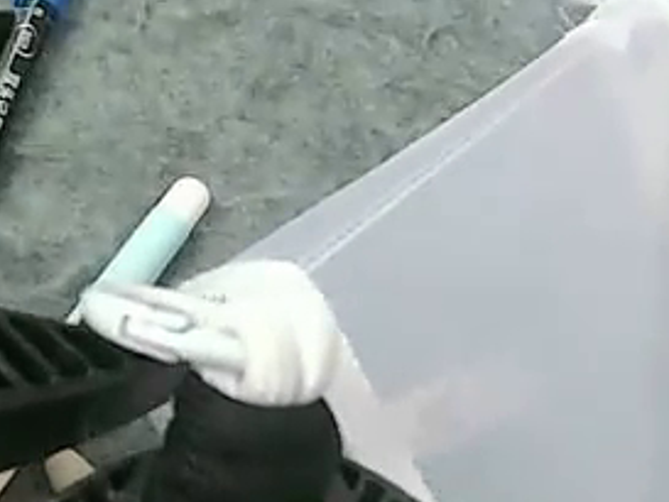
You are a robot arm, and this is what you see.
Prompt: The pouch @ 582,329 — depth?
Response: The depth is 30.7 centimeters.

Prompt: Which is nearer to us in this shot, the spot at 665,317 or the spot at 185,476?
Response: I'd say the spot at 185,476.

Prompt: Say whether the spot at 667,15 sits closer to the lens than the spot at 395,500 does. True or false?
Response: False.

